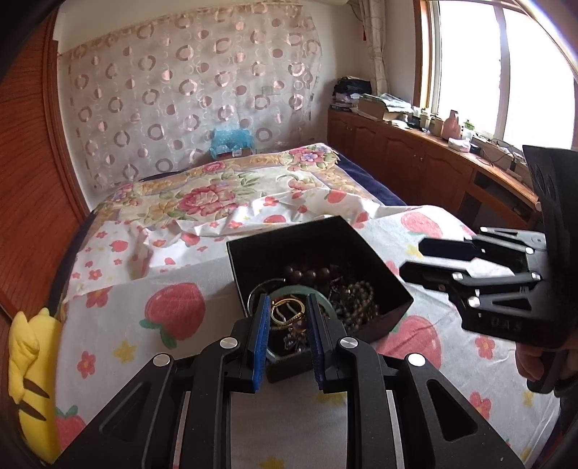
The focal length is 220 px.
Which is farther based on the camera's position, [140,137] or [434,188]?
[140,137]

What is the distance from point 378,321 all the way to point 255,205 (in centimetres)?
78.1

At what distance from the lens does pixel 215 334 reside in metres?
0.20

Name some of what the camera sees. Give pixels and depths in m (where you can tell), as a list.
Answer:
- black open box (361,249): 0.214 m
- yellow plush toy (29,375)
- gold ring (287,311)

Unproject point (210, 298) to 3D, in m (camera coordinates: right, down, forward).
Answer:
(-0.086, 0.058, 0.229)

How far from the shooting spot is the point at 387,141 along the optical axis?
4.638 ft

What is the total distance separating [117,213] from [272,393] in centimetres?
107.3

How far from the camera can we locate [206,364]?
0.205ft

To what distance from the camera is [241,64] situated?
1361 millimetres

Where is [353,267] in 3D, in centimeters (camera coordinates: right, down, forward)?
(7.0, 2.4, 23.0)

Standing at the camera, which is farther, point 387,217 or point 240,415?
point 387,217

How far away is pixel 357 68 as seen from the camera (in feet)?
5.38

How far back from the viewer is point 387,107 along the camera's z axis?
1.27 metres

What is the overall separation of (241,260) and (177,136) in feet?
6.11

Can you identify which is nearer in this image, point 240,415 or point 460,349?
point 240,415

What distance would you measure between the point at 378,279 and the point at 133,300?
0.917 feet

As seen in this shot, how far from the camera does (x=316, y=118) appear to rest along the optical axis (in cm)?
191.3

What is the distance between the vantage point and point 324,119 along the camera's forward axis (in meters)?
1.95
